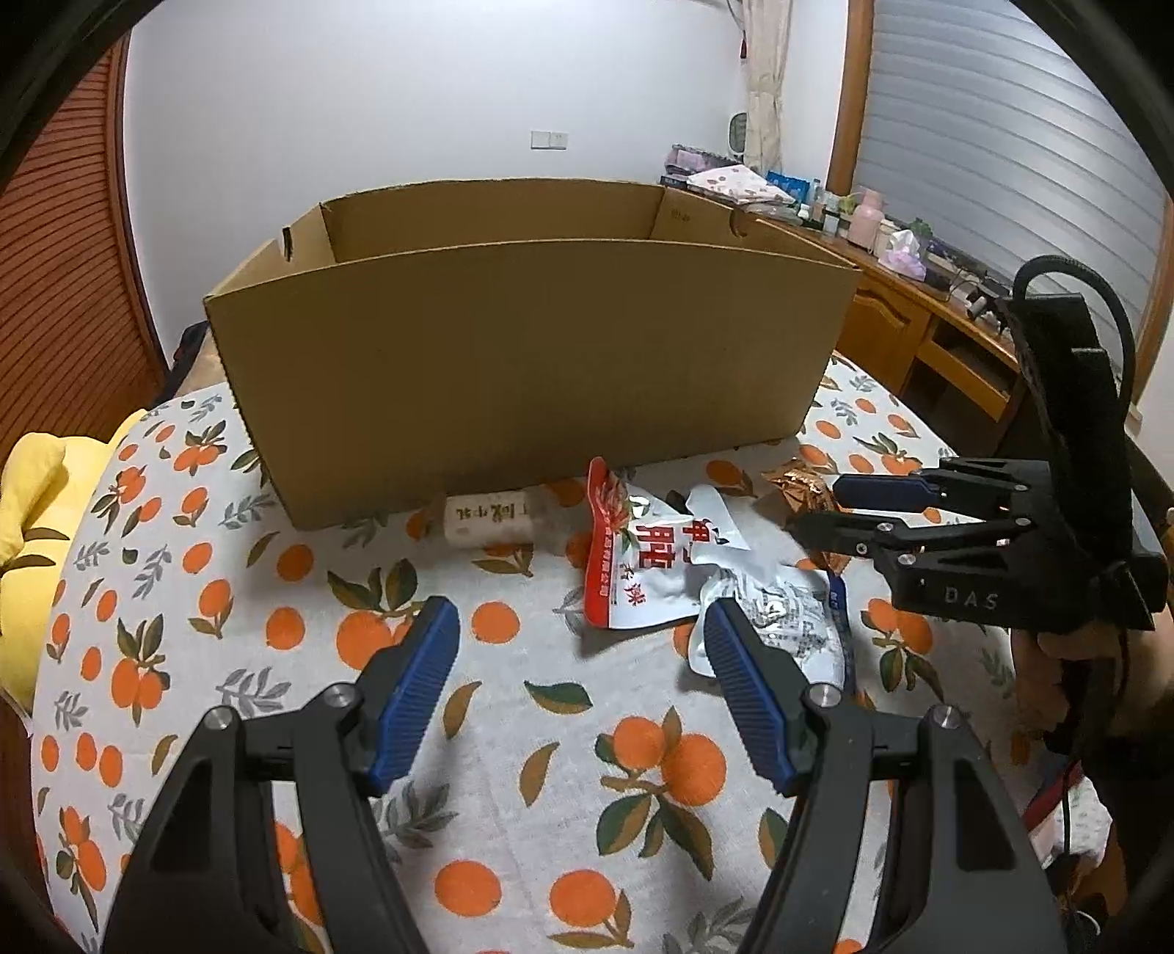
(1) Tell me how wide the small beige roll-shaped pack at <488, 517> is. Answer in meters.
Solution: 0.023 meters.
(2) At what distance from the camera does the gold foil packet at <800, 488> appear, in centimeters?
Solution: 21.4 centimeters.
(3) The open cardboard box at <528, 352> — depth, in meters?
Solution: 0.168 meters.
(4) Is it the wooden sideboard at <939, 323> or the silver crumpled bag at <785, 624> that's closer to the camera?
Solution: The silver crumpled bag.
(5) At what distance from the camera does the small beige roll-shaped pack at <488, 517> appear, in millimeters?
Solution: 192 millimeters.
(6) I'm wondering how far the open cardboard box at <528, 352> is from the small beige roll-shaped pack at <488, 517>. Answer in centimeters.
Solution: 7.2 centimeters.
